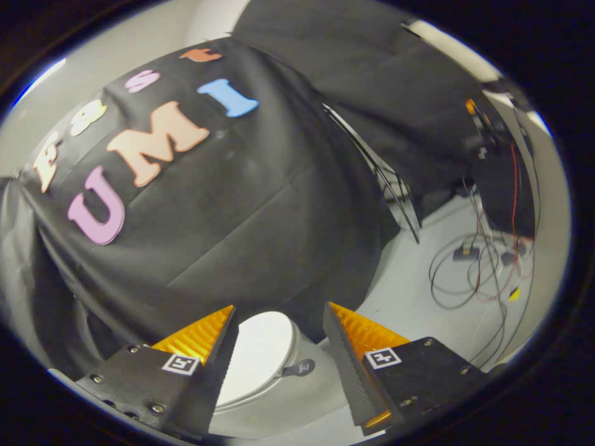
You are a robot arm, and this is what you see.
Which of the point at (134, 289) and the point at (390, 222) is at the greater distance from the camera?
The point at (390, 222)
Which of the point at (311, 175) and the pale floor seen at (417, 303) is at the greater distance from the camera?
The point at (311, 175)
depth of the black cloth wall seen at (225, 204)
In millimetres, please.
746mm
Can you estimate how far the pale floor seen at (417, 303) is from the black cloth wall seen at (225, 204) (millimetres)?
874mm
